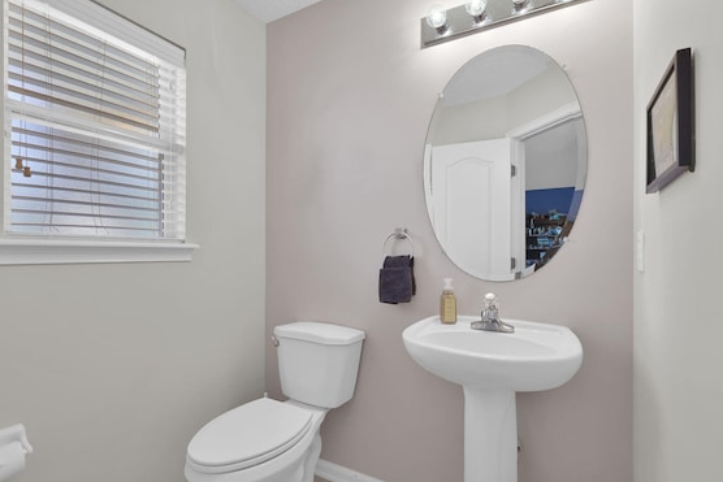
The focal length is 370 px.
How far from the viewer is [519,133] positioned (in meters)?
1.49

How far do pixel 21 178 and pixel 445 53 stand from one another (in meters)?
1.65

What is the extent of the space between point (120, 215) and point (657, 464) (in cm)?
194

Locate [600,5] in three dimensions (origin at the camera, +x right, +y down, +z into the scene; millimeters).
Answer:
(851, -837, 1343)

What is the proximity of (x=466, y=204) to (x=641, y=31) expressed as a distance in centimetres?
77

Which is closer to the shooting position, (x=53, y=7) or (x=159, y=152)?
(x=53, y=7)

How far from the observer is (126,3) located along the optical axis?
4.89 feet

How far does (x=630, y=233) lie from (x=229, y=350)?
1.81m

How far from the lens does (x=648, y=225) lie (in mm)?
1064

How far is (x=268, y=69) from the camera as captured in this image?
212cm

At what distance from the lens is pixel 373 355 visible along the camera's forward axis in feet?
5.77

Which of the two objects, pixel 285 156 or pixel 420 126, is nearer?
pixel 420 126

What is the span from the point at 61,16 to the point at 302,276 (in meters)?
1.39

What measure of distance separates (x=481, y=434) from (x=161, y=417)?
132 cm

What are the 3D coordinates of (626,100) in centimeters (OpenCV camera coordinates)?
(92, -49, 130)

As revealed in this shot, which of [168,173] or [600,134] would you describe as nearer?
[600,134]

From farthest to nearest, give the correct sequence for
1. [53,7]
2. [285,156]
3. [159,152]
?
[285,156] > [159,152] > [53,7]

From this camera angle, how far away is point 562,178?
1401 millimetres

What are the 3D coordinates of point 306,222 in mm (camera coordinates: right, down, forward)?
(-293, -94, 1958)

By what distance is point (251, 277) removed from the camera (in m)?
2.02

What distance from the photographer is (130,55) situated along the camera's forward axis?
5.11 ft

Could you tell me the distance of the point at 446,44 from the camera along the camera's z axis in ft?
5.29

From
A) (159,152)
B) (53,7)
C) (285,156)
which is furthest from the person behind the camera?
(285,156)
